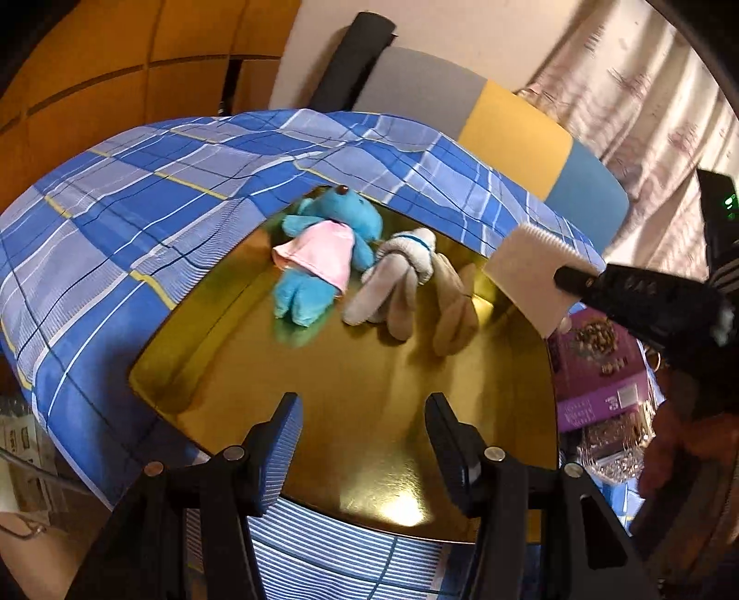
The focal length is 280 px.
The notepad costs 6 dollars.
How much is the distance from the blue teddy @ (324,259) to the spot @ (397,282) (centimetres)? Answer in a sentence.
Between the blue teddy @ (324,259) and the spot @ (397,282), the distance is 6.6 cm.
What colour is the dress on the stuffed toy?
Light pink
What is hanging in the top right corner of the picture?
A patterned curtain
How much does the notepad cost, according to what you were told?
The notepad costs 6 dollars.
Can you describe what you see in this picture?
I see a shiny gold tray on a blue checked cloth, holding a blue stuffed toy in a pink outfit and a floppy grey and white soft toy, with a gripper holding a white notepad-like item on the right.
